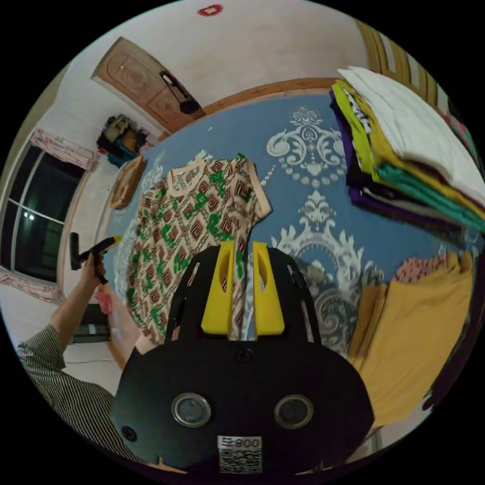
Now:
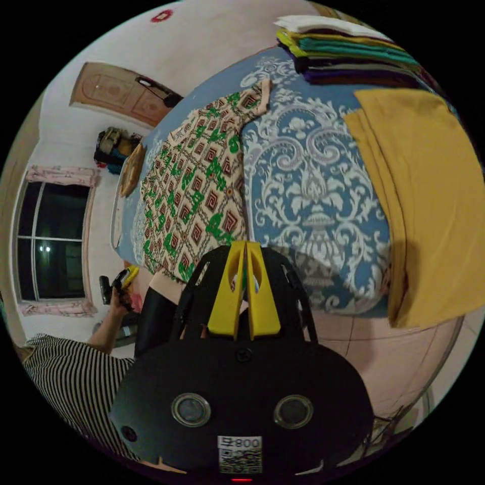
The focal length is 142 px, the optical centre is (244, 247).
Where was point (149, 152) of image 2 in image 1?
[147, 174]
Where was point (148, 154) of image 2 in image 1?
[146, 176]
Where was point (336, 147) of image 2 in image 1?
[338, 319]
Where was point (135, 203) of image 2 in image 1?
[123, 225]
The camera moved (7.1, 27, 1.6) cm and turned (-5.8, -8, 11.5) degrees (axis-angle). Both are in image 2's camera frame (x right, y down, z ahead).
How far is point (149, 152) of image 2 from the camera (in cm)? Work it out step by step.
Same point in image 1: (147, 174)
Lens distortion: too large to triangulate
Estimated depth ~ 80.0 cm
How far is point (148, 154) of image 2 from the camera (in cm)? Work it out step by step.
Same point in image 1: (146, 176)
Lens distortion: too large to triangulate
Estimated depth ~ 80.0 cm
